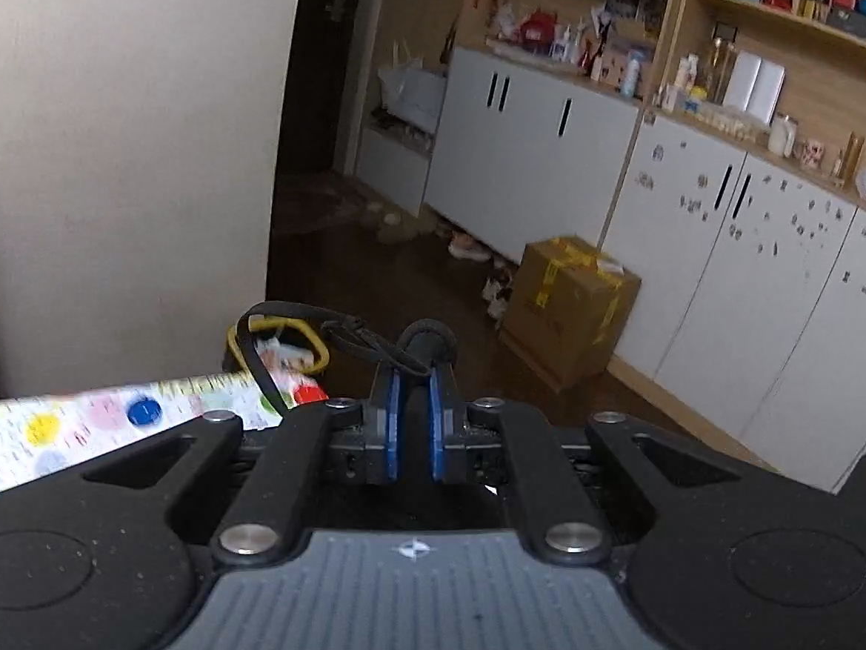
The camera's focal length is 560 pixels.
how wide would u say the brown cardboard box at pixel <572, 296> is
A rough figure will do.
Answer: 42 cm.
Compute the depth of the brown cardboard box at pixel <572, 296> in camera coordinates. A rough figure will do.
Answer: 179 cm.
